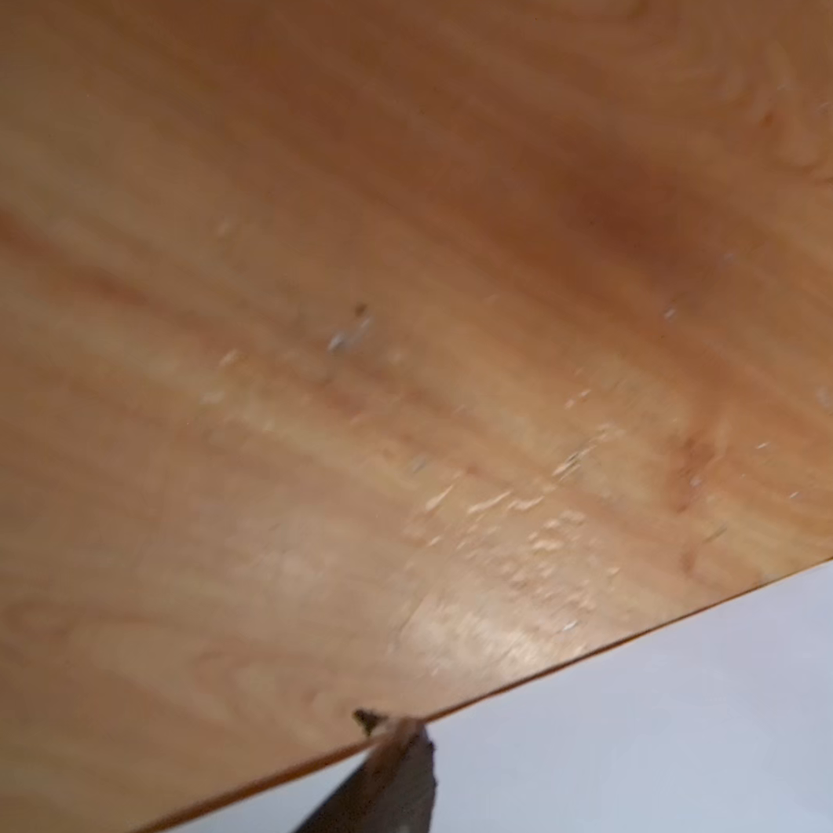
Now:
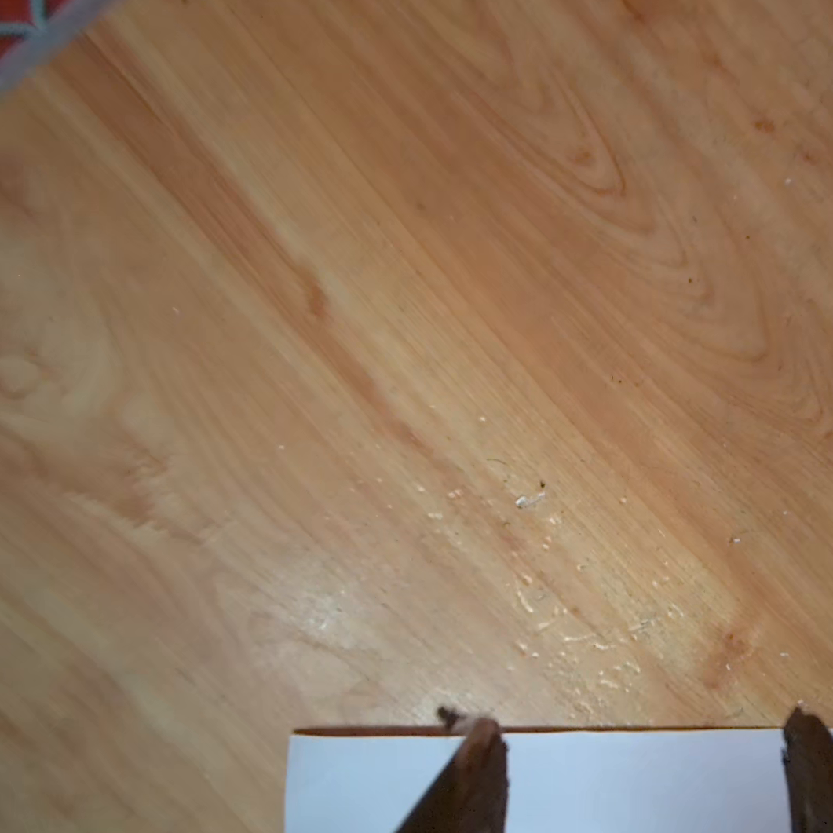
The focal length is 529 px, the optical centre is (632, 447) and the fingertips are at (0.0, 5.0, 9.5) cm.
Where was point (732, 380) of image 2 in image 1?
[607, 62]
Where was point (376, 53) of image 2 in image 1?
out of view
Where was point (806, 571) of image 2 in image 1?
[772, 331]
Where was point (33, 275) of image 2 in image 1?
out of view
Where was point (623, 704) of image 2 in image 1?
[573, 564]
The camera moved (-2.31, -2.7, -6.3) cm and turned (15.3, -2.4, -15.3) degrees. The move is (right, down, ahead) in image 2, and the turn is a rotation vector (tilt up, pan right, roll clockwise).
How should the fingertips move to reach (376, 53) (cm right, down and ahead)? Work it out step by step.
Same point in image 1: out of view, so can't triangulate
Depth ~ 19.8 cm
Right of the camera ~ -9.6 cm
Down from the camera ~ -13.8 cm
From the fingertips = (right, down, depth) - fingertips = (-9.6, -13.8, 19.8) - (0.0, 5.0, 9.5) = (-9.6, -18.8, 10.3) cm
Would closing now pinch that exact spot? no
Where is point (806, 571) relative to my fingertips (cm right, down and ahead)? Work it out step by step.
Same point in image 1: (772, 331)
Lens distortion: small, but non-square pixels can throw off triangulation
Depth ~ 23.0 cm
Right of the camera ~ 7.6 cm
Down from the camera ~ 5.1 cm
From the fingertips = (right, down, depth) - fingertips = (7.6, 5.1, 23.0) - (0.0, 5.0, 9.5) = (7.6, 0.1, 13.5) cm
Would closing now pinch that exact spot? no
